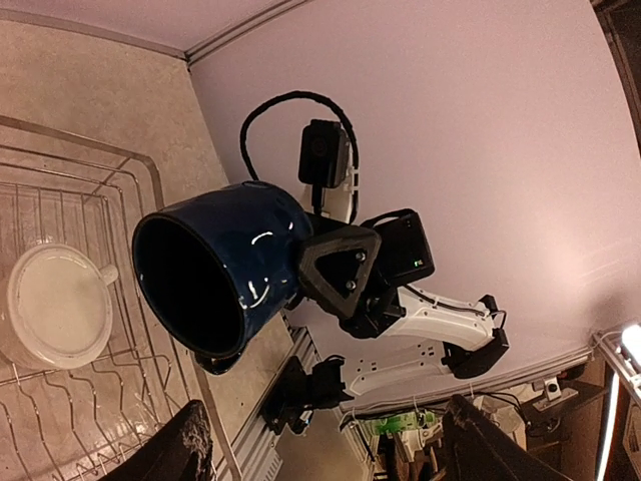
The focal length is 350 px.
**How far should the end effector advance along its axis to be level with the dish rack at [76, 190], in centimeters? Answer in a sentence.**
Moving straight along its axis, the tool tip reaches the level of the dish rack at [76, 190] after 30.0 centimeters.

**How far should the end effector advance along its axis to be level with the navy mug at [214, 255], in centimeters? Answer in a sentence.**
Moving straight along its axis, the tool tip reaches the level of the navy mug at [214, 255] after 7.6 centimeters.

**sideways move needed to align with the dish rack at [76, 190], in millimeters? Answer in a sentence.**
The arm's lateral step to align the jaws with the dish rack at [76, 190] is 309 millimeters to the left.

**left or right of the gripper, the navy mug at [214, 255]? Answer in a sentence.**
The lateral correction needed for the navy mug at [214, 255] is to the left.

